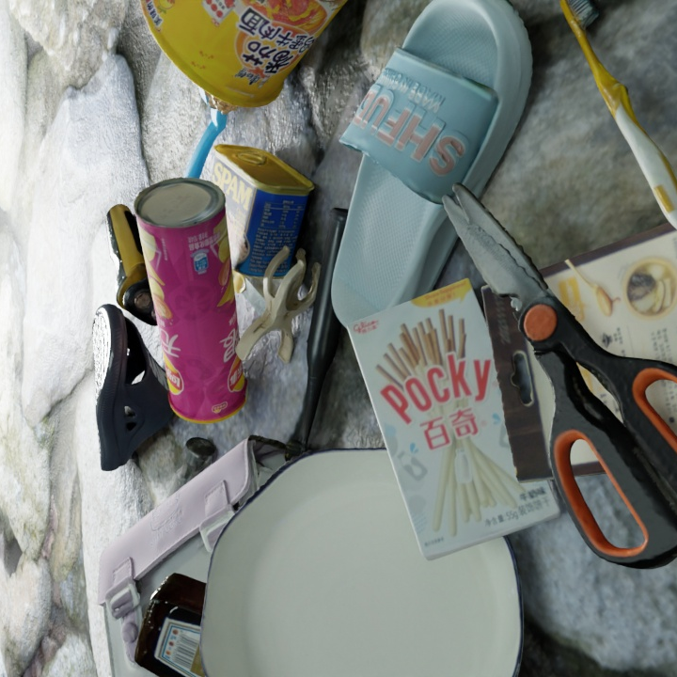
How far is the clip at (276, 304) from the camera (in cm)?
70.7
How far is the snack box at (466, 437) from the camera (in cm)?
53.2
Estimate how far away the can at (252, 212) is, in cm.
72.7
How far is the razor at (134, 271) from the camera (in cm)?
93.1
